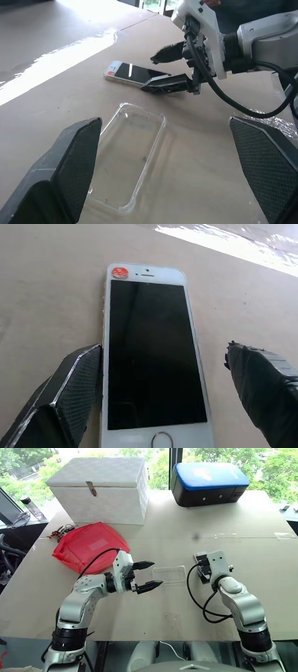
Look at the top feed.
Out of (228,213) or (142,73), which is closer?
(228,213)

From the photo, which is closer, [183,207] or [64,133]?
[64,133]

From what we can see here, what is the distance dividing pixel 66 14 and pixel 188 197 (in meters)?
0.493

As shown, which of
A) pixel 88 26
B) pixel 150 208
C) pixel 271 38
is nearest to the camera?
pixel 150 208

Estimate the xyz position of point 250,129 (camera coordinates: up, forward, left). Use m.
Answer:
(-0.007, 0.083, -0.045)

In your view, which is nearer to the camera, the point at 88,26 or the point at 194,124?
the point at 194,124

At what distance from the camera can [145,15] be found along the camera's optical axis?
58.6cm

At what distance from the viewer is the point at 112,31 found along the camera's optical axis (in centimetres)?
43.6

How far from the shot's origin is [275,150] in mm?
65

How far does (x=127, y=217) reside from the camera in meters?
0.140

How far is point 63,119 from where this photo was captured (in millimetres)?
203

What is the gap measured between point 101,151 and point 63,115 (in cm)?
6.6

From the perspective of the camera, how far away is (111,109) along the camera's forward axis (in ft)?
0.759

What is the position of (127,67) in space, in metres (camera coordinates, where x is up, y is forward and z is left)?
(0.076, 0.312, 0.036)

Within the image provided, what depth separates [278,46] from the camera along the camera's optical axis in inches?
7.74

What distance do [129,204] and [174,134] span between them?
9.6 cm

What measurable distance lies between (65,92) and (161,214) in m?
0.184

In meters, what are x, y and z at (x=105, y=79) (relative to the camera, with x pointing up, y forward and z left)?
(0.049, 0.279, 0.066)

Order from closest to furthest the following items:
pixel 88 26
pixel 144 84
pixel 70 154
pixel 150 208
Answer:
pixel 70 154 → pixel 150 208 → pixel 144 84 → pixel 88 26

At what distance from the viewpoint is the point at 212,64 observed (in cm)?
23.1

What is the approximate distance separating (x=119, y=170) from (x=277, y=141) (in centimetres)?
13.5

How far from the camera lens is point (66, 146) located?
66 millimetres

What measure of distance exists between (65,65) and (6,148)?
164mm
